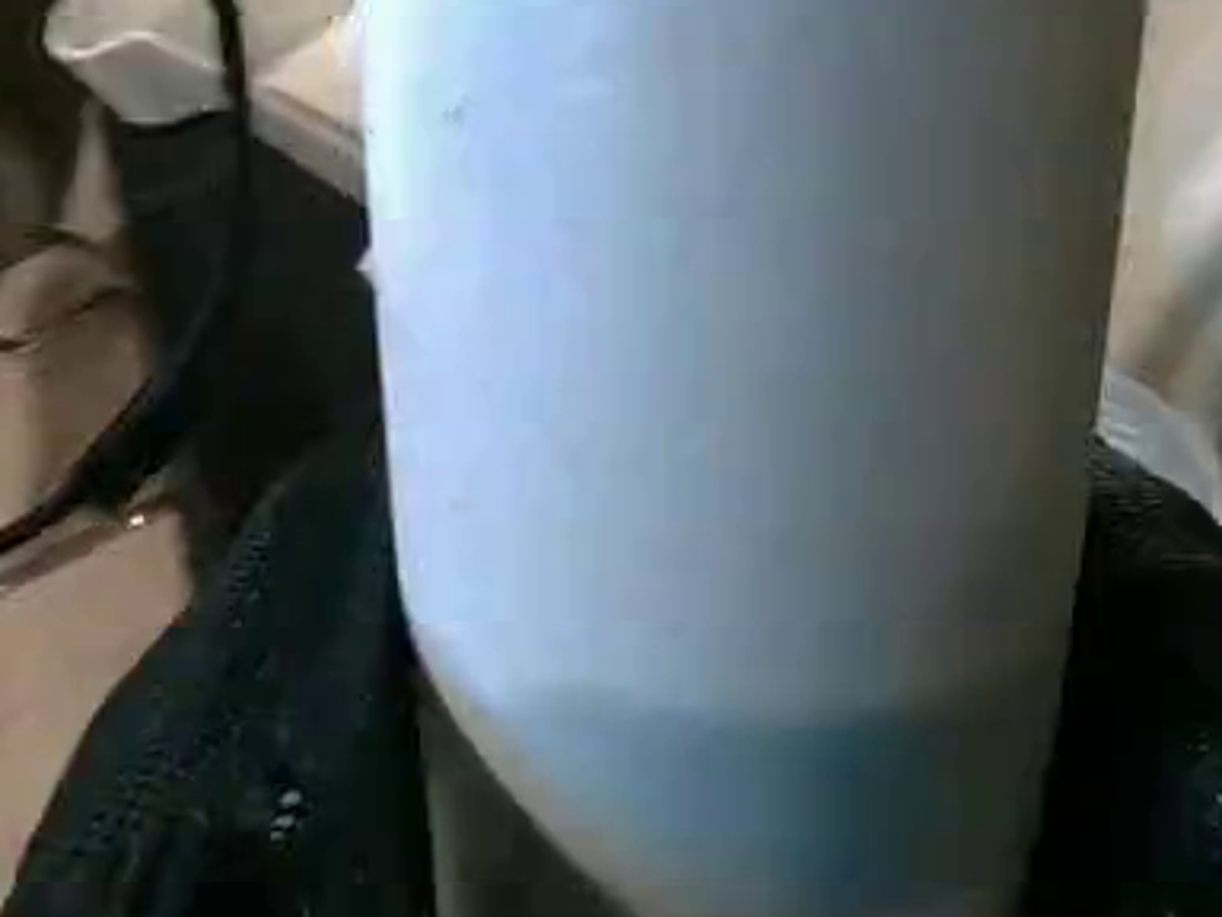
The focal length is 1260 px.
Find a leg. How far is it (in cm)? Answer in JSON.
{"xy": [762, 195], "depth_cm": 5.6}
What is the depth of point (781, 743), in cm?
6.5
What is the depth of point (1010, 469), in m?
0.064
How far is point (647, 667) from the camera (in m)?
0.064
